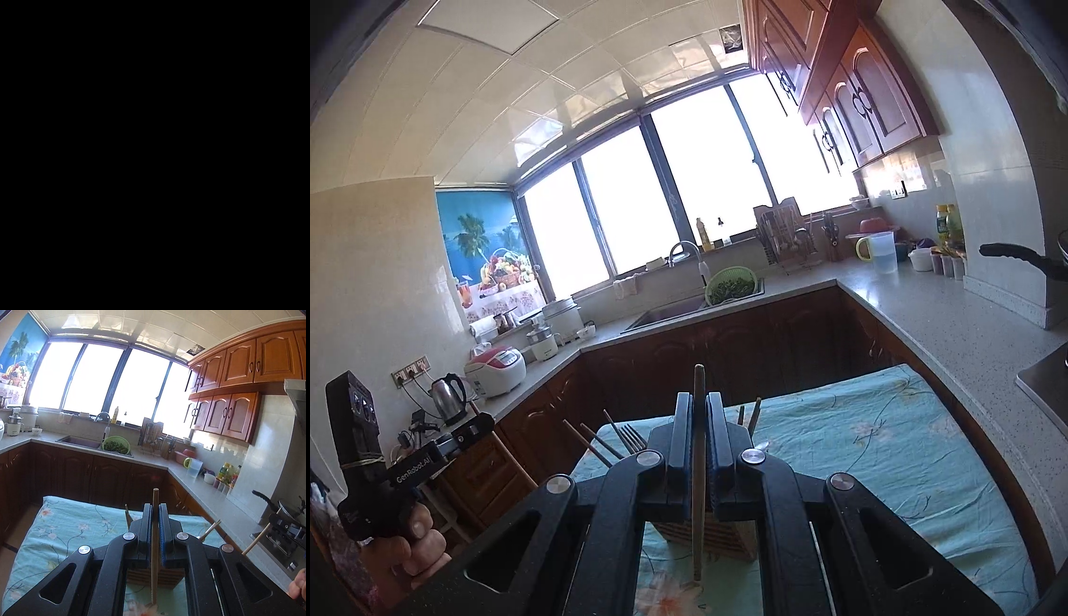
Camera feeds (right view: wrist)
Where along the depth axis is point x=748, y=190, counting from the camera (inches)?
That's 67.9 inches.
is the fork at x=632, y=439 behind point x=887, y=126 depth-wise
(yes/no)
no
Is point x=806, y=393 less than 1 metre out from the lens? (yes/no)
yes
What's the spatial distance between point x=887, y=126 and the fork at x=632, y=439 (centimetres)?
Best guess: 109.0 centimetres.
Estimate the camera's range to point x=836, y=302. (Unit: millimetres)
Its depth is about 1160 millimetres.
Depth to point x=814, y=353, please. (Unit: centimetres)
Looks like 125.3 centimetres.
